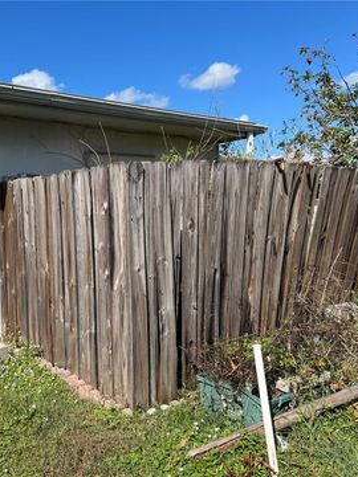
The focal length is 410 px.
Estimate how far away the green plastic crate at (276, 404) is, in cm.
287.3
